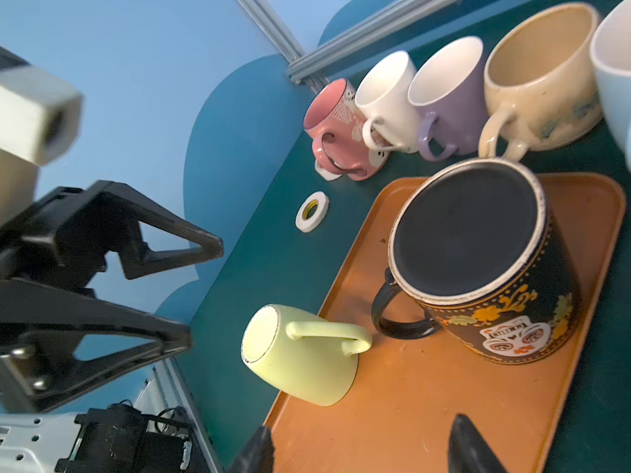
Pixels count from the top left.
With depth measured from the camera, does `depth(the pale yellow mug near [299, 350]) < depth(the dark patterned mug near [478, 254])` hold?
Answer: no
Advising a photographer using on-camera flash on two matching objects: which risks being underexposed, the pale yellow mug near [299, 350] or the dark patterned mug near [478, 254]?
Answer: the pale yellow mug
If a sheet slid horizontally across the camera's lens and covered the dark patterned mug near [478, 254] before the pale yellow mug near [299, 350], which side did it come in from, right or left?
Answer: right
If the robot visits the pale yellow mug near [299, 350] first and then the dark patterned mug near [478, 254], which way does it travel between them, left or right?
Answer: right
